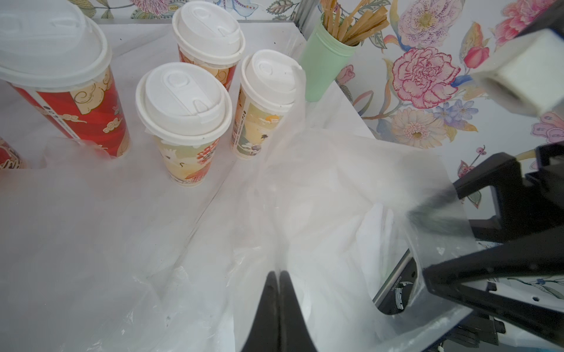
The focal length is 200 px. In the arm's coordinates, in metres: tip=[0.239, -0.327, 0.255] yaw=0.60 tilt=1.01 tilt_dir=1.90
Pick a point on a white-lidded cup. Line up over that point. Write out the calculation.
White-lidded cup: at (70, 107)
Where the gripper would land: (216, 282)
Error right in the picture ≈ -0.175 m
Error up in the picture ≈ 0.143 m
Picture right, in the arm's axes = (cos(yaw), sin(yaw)) = (cos(0.60), sin(0.60)) = (0.825, 0.565)
Picture up, in the arm's axes = (-sin(yaw), cos(yaw)) = (-0.565, 0.825)
Move = error right × picture right + error up × picture up = -0.175 × (0.825, 0.565) + 0.143 × (-0.565, 0.825) = (-0.225, 0.019) m
Target = tip + move = (0.239, -0.327) + (-0.225, 0.019) = (0.014, -0.308) m
Distance to move = √((-0.225)² + 0.019²) = 0.226 m
Lined up already (within 0.02 m)? 0.226 ≥ 0.02, so no
